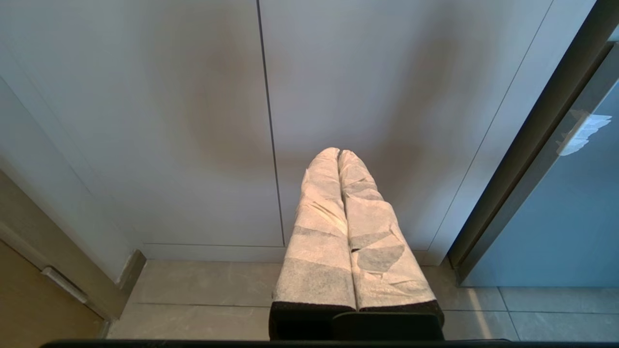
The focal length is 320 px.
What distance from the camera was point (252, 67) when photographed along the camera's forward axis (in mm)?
567

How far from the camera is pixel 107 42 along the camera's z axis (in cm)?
53.2

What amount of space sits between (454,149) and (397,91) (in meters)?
0.213

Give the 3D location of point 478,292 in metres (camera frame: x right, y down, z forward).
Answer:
(0.542, 0.374, 1.014)

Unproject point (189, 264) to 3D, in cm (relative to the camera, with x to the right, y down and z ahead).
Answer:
(-41.2, 30.0, 107.8)

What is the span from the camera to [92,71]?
57.0 centimetres

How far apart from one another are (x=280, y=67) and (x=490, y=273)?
863 millimetres

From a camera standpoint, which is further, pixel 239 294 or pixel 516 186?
pixel 239 294

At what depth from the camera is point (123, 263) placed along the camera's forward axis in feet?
3.192

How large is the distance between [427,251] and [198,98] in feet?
2.698

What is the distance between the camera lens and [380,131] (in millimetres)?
671

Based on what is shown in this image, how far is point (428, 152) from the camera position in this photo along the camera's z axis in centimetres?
71.3

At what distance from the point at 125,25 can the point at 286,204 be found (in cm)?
52.7

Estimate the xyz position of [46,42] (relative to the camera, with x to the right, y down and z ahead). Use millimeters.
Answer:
(-442, -225, 530)

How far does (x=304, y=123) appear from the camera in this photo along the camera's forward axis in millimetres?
658

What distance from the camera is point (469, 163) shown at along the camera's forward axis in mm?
737

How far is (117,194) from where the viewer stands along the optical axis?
82.1 cm

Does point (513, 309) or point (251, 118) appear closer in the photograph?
point (251, 118)

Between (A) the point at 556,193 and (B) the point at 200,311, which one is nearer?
(A) the point at 556,193

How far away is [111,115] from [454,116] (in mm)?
695

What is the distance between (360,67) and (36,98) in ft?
2.029
